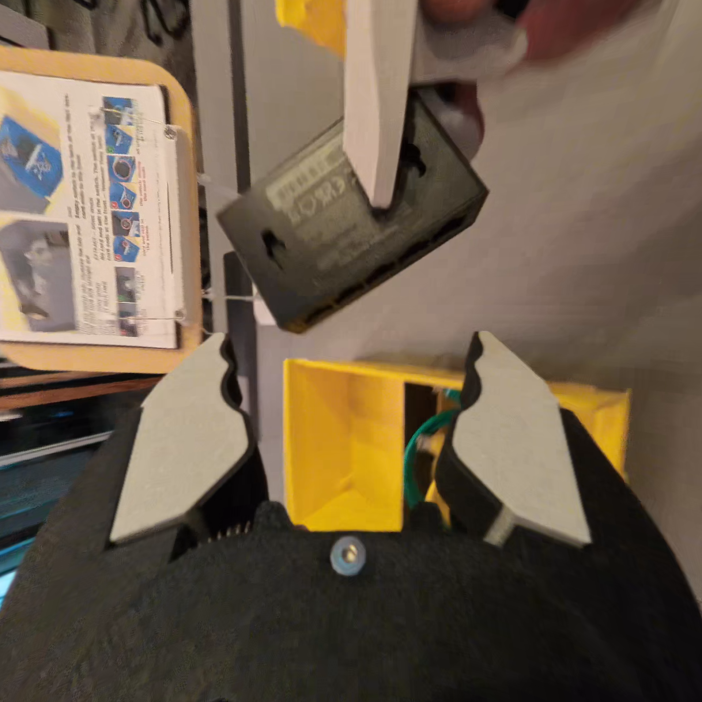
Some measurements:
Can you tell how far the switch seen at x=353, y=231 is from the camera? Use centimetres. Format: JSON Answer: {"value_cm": 10.1}
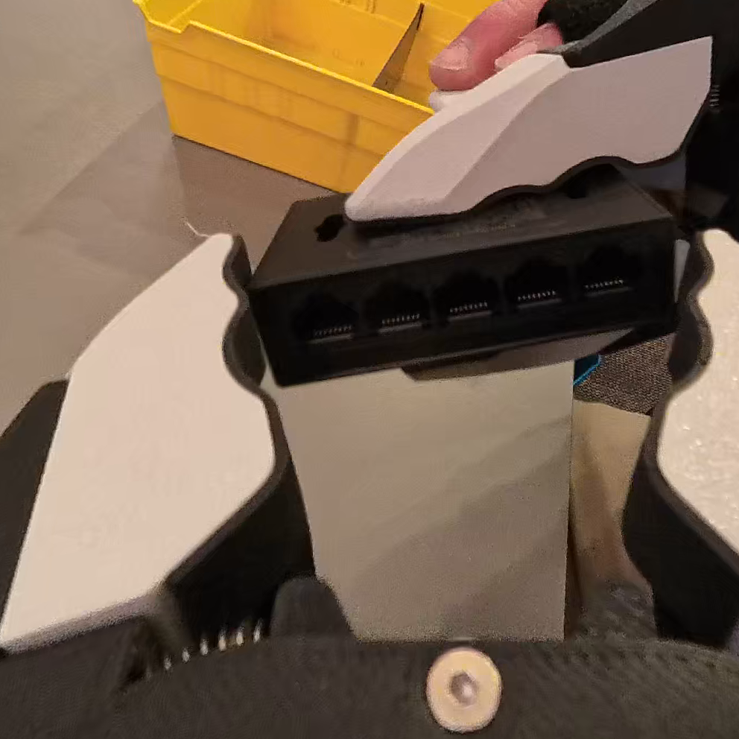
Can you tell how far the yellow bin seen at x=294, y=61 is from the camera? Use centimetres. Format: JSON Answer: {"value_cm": 35.8}
